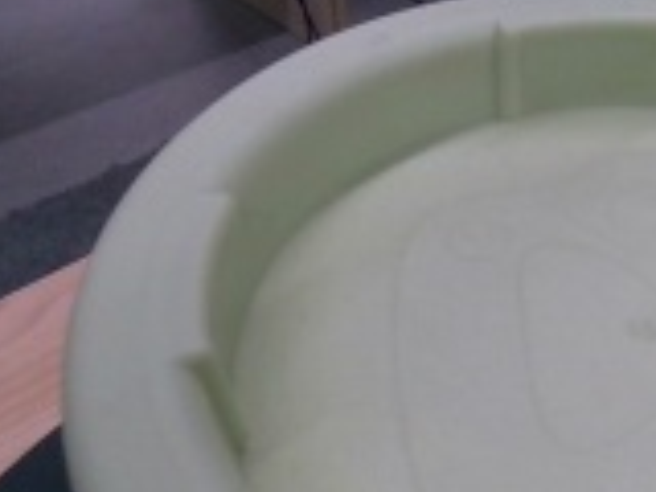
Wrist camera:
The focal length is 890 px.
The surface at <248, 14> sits 191 cm from the camera.
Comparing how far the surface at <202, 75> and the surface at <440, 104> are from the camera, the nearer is the surface at <440, 104>.
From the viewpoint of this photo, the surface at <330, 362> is 9 cm away.
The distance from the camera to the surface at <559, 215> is 10 cm.
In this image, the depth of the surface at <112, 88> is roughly 174 cm.
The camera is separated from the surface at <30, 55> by 185 cm.
